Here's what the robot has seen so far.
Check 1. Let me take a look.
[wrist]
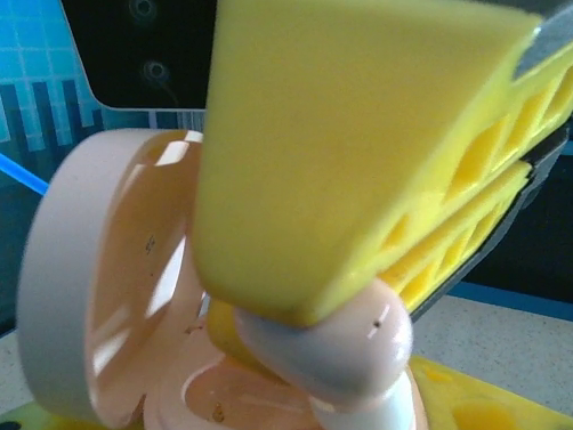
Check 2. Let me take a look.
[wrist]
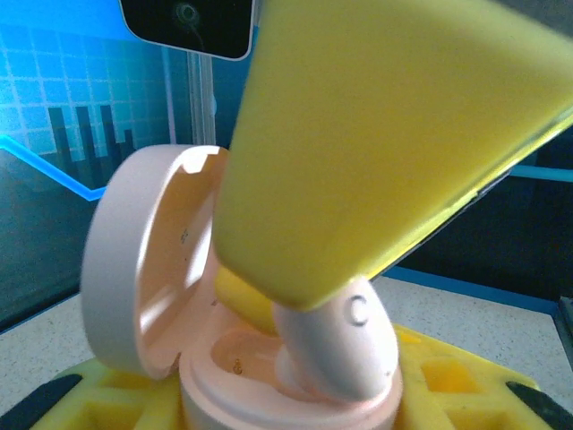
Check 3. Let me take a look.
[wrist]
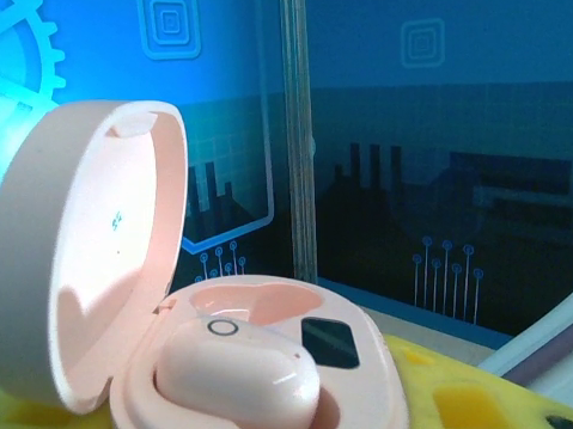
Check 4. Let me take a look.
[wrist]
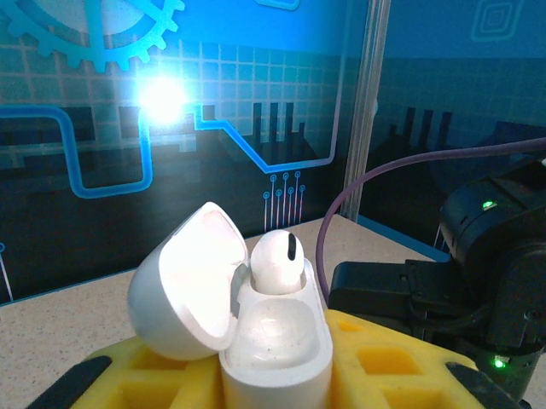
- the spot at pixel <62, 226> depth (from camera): 54.9 centimetres.
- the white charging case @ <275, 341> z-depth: 6.4 centimetres.
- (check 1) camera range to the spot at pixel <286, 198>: 4.4 centimetres.
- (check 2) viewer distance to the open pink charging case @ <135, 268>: 4.3 centimetres.
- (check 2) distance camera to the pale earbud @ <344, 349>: 4.2 centimetres.
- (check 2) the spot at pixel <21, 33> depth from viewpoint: 47.2 centimetres.
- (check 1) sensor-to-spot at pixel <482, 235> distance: 8.4 centimetres.
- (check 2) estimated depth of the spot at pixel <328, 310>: 4.0 centimetres.
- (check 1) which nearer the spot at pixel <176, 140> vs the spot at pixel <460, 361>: The spot at pixel <176, 140>.
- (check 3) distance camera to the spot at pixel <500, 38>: 69.2 centimetres.
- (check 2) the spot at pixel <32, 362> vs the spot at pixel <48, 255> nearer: The spot at pixel <32, 362>.
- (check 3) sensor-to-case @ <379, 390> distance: 6.4 centimetres.
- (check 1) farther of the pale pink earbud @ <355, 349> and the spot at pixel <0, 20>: The spot at pixel <0, 20>.
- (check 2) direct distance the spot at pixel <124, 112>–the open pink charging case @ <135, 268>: 67.6 centimetres.
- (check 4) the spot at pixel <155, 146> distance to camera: 59.8 centimetres.
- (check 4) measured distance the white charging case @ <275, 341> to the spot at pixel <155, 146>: 59.0 centimetres.
